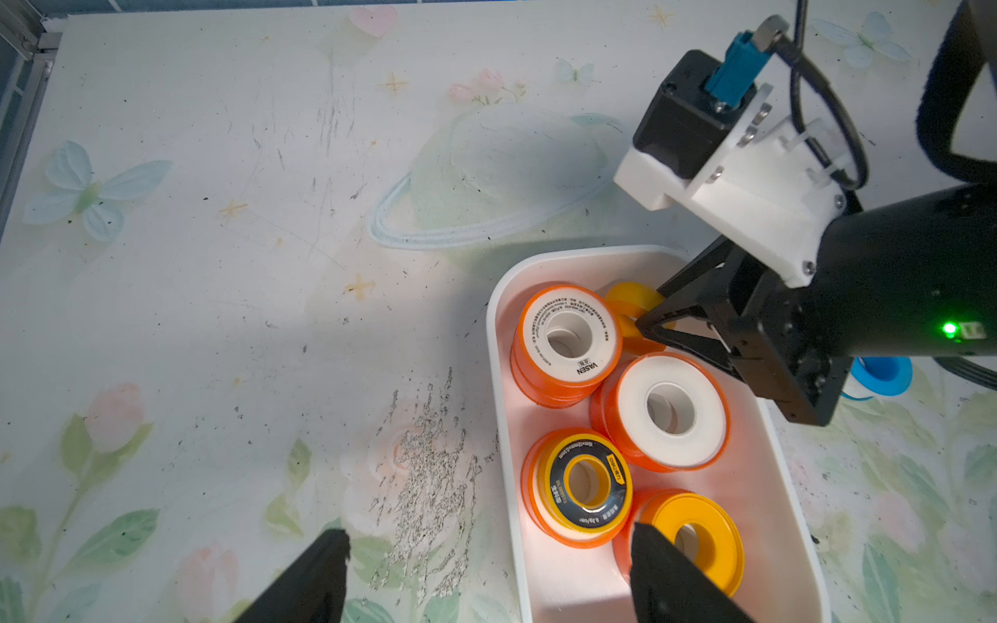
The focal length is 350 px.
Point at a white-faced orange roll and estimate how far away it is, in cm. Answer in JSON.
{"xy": [566, 342], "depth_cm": 25.4}
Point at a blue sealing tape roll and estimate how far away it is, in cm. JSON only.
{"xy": [884, 375], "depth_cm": 28.0}
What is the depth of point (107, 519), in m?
0.238
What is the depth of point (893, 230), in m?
0.128
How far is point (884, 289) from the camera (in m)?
0.129
